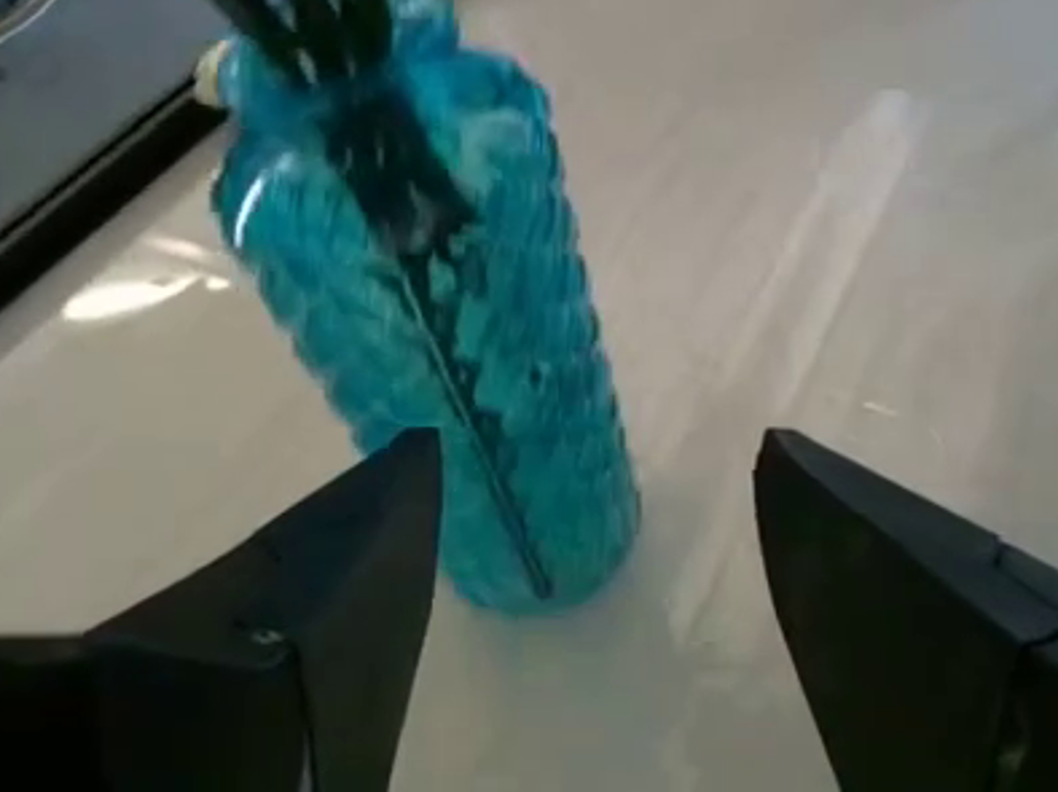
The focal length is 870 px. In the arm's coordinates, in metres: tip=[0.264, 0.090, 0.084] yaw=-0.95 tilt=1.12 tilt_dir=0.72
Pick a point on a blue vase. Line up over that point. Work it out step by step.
Blue vase: at (444, 334)
Spot straight below the gripper: (673, 723)
Offset right in the image ~ -0.021 m
Offset up in the image ~ 0.022 m
Image right, in the arm's axes = (cos(yaw), sin(yaw)) = (cos(-0.95), sin(-0.95)) = (0.582, -0.813)
Image up, in the arm's axes = (-sin(yaw), cos(yaw)) = (0.813, 0.582)
Move = offset right * image right + offset up * image up = -0.021 * (0.582, -0.813) + 0.022 * (0.813, 0.582) = (0.006, 0.030) m
Target = tip + move = (0.264, 0.090) + (0.006, 0.030) = (0.270, 0.120) m
Distance to move = sqrt(0.006**2 + 0.030**2) = 0.031 m
Lined up before the move (within 0.02 m)? 0.031 >= 0.02, so no
